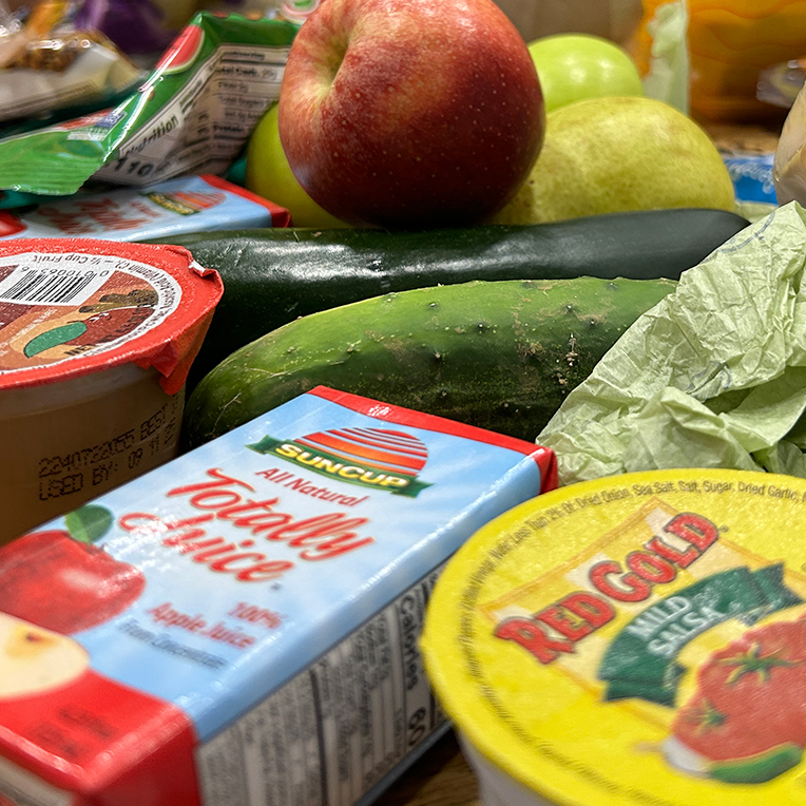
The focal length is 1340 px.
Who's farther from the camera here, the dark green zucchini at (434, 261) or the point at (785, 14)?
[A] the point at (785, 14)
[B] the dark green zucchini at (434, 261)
[A]
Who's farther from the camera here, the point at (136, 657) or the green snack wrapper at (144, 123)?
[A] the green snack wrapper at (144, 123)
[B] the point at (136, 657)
[A]
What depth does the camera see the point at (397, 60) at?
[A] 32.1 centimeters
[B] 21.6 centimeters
[A]
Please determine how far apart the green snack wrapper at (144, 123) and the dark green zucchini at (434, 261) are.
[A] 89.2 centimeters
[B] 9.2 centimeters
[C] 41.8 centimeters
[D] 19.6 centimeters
[B]
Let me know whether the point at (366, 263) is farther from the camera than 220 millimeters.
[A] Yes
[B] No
[A]
